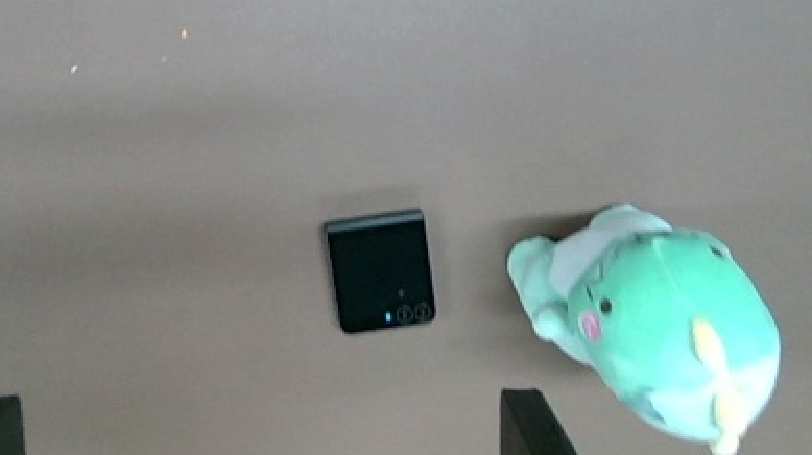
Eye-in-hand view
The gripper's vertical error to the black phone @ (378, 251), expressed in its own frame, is 8.6 cm down.
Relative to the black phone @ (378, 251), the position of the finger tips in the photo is lower.
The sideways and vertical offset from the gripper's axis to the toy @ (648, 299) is 18.6 cm right and 6.6 cm down.
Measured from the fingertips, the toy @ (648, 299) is 31.5 cm away.
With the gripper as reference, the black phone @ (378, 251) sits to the right.
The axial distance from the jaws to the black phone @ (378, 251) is 40.6 cm.
